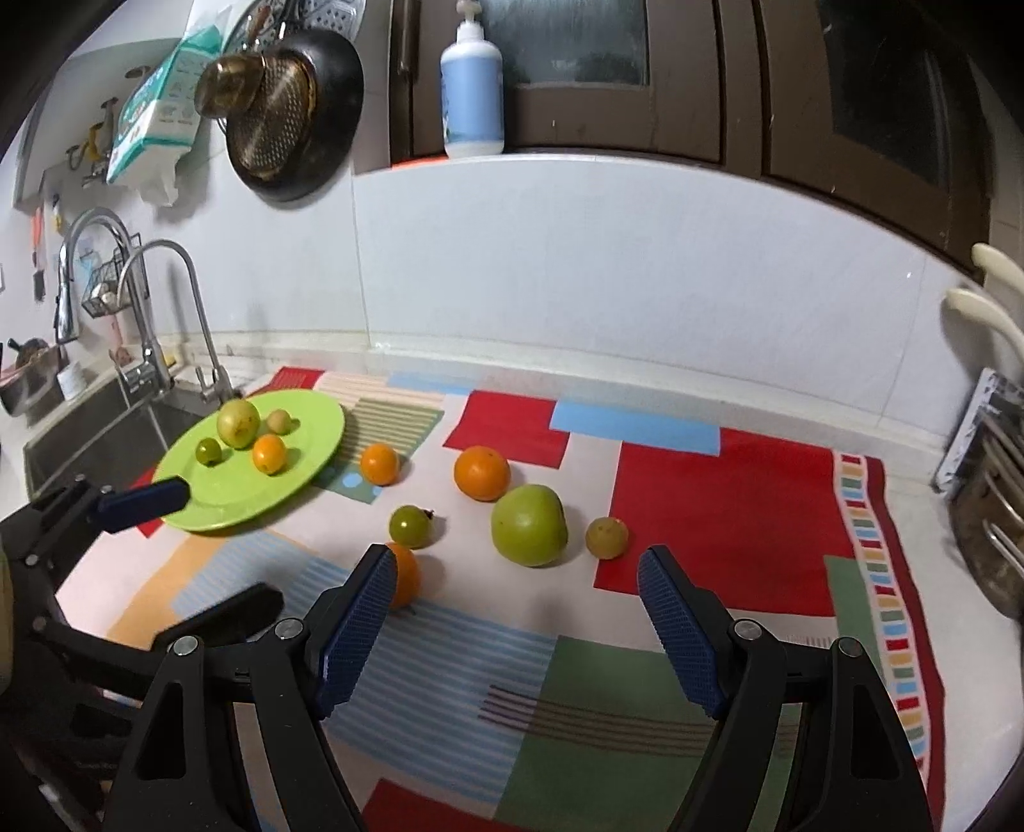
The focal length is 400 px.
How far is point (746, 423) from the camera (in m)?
0.334
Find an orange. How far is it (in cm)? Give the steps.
Location: (481, 469)
Endpoints: (455, 464), (508, 482)
Size in the image = √((508 − 455)² + (482 − 464)²) = 56 px
True size ≈ 4.0 cm
Distance from the camera = focal length × true size ÷ size in the image = 400 × 4.0 ÷ 56 = 28.6 cm
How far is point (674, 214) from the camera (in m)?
0.271
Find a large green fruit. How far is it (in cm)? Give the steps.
Location: (528, 518)
Endpoints: (529, 484), (529, 566)
Size in the image = 566 − 484 = 82 px
True size ≈ 4.8 cm
Distance from the camera = focal length × true size ÷ size in the image = 400 × 4.8 ÷ 82 = 23.4 cm
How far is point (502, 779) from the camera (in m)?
0.132
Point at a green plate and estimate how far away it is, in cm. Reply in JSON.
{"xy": [232, 492], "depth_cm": 28.2}
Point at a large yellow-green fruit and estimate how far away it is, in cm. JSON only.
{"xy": [240, 417], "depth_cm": 31.6}
